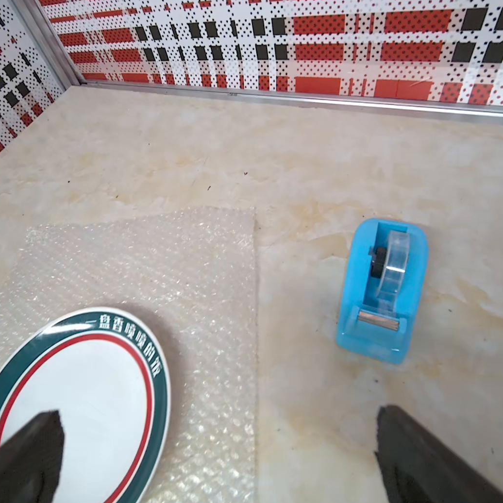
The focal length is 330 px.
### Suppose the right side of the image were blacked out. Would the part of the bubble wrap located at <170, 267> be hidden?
no

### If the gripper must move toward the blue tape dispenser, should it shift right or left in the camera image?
right

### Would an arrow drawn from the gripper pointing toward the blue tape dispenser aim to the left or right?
right

